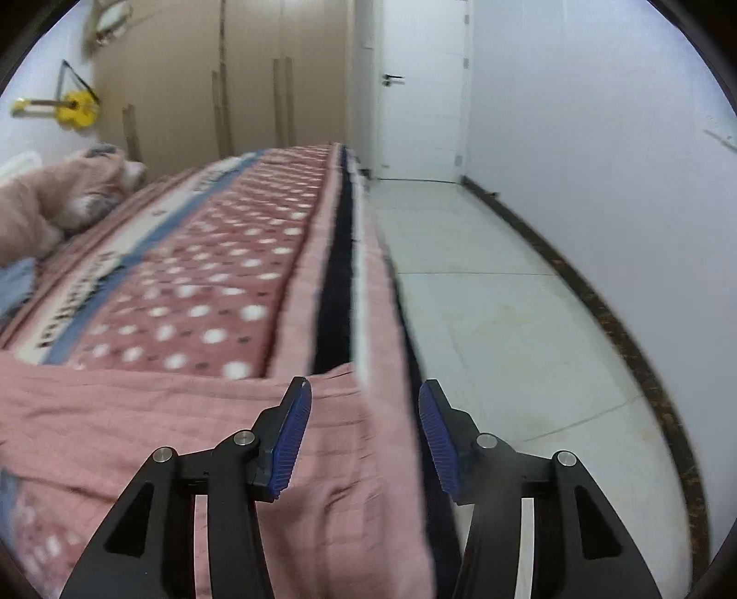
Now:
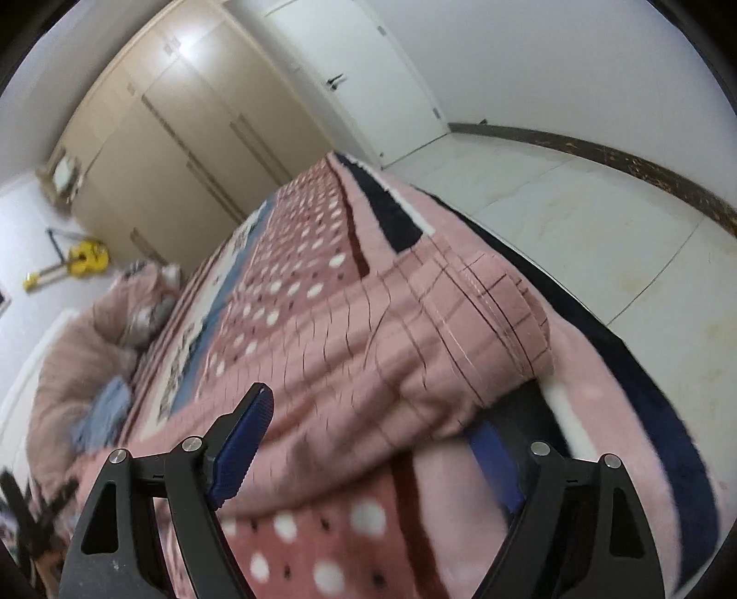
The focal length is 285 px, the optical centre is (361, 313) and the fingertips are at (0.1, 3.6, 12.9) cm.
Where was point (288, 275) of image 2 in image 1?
[203, 285]
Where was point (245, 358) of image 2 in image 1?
[123, 366]
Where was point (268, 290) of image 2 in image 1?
[178, 290]
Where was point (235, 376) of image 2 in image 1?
[106, 382]
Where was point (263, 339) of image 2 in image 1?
[146, 357]
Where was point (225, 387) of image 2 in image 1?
[97, 386]
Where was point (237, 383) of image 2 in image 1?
[104, 396]
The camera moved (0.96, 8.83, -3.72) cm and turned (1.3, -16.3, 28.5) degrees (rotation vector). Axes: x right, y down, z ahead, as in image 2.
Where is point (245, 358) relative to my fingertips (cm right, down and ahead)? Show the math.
Match in image 1: (123, 366)
Lens distortion: too large to triangulate
Estimated depth ≈ 26.8 cm
Right of the camera ≈ -11.7 cm
Down from the camera ≈ 4.5 cm
From the fingertips = (right, down, depth) - fingertips = (-11.7, 4.5, 26.8) - (0.1, 3.6, 12.9) = (-11.8, 0.9, 13.9) cm
Between the fingers? no
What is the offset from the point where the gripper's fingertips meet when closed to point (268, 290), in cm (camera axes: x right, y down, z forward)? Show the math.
Match in image 1: (178, 290)
Lens distortion: too large to triangulate
Estimated depth ≈ 35.3 cm
Right of the camera ≈ -12.1 cm
Down from the camera ≈ -3.0 cm
From the fingertips = (right, down, depth) - fingertips = (-12.1, -3.0, 35.3) - (0.1, 3.6, 12.9) = (-12.2, -6.6, 22.4) cm
Between the fingers? no
